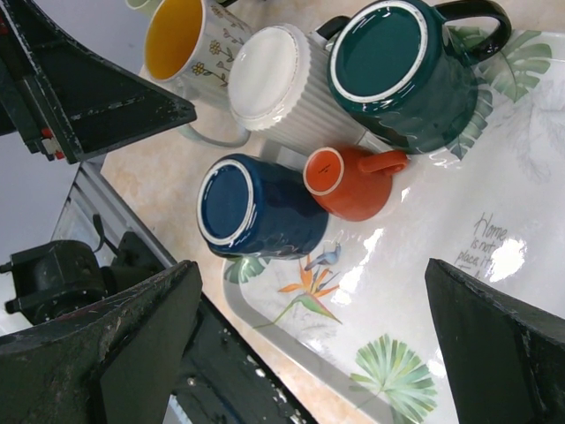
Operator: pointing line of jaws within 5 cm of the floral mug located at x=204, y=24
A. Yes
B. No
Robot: B.
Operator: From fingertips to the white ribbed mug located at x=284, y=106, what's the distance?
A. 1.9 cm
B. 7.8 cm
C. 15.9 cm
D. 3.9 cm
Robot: C.
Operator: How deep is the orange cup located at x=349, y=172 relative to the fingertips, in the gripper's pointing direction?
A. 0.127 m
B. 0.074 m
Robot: A.
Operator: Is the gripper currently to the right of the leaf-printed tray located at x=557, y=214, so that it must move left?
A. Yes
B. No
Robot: B.
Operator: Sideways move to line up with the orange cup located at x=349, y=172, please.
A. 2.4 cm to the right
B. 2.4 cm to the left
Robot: A.
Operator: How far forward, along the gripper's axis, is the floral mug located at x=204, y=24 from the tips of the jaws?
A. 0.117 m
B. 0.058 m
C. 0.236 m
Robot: C.
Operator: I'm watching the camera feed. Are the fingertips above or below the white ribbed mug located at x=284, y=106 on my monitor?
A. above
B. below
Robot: B.
